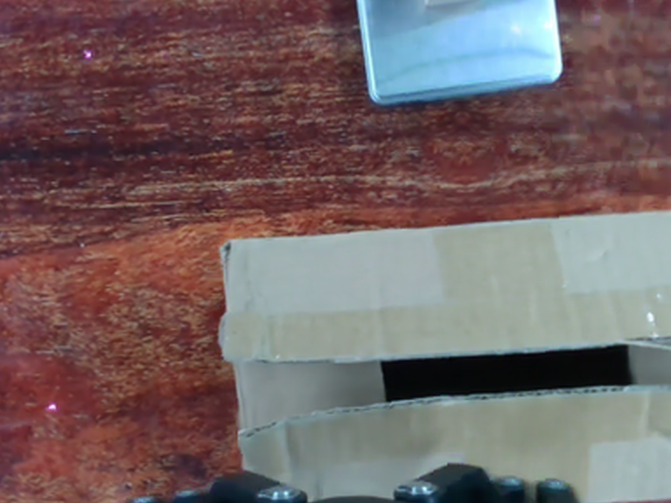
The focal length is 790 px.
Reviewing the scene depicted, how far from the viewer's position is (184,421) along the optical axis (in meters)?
0.448

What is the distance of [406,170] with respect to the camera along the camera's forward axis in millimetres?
447

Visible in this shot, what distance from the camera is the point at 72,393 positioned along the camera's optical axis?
45.0 centimetres

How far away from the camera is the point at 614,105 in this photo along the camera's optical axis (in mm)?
444

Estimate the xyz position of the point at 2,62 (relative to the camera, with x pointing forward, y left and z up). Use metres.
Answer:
(0.451, 0.185, 0.105)

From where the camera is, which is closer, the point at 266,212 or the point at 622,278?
the point at 622,278

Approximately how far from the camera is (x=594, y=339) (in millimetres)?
271

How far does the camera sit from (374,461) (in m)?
0.281

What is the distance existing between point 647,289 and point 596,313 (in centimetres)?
2.1

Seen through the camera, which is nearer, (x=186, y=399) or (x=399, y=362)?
(x=399, y=362)

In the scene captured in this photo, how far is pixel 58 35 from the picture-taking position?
1.477 feet

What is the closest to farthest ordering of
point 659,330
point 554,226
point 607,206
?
point 659,330 < point 554,226 < point 607,206

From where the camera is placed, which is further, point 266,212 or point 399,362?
point 266,212

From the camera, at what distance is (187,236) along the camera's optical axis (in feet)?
1.472

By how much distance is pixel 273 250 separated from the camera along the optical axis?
304 millimetres

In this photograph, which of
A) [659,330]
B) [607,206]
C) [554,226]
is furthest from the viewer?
[607,206]

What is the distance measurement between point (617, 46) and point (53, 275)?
13.47 inches

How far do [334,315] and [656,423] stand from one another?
12.0cm

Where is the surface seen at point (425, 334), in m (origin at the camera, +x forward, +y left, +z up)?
(0.277, -0.032, -0.029)

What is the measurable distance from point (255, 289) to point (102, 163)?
0.649ft

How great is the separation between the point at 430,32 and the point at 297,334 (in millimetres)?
222

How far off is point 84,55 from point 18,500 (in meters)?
0.254

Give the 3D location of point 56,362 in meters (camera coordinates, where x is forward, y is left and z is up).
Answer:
(0.450, 0.157, -0.063)
